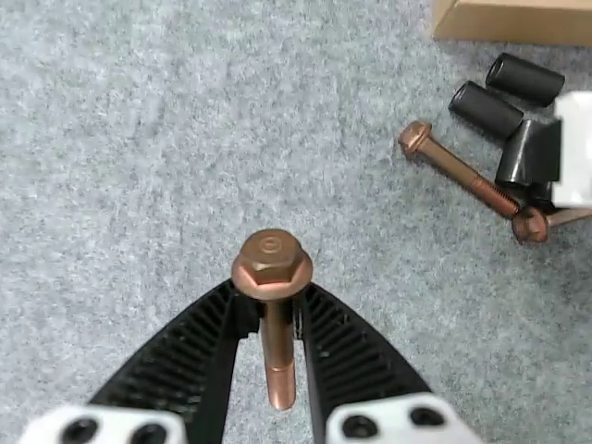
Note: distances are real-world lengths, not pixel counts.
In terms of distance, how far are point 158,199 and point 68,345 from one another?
99 mm

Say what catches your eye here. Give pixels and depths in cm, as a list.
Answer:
- copper hex-head bolt [271, 269]: 11.2 cm

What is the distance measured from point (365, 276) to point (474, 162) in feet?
0.281

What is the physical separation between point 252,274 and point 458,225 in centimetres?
15.5

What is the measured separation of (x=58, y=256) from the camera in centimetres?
24.5

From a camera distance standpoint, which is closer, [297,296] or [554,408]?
[297,296]

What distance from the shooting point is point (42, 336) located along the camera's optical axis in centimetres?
24.4

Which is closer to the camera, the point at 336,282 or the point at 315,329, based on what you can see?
the point at 315,329

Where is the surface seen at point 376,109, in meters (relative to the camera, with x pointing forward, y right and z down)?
(0.235, 0.051, -0.059)

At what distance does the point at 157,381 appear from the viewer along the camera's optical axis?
0.087 meters

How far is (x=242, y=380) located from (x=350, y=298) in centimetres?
7.6

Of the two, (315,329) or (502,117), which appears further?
(502,117)

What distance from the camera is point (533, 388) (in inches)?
8.82

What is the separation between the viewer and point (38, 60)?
250mm

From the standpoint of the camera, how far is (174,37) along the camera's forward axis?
0.803 feet

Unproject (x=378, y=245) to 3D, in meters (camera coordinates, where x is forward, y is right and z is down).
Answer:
(0.233, 0.052, 0.016)

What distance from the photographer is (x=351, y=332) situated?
0.103 m

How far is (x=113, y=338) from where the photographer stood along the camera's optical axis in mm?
241
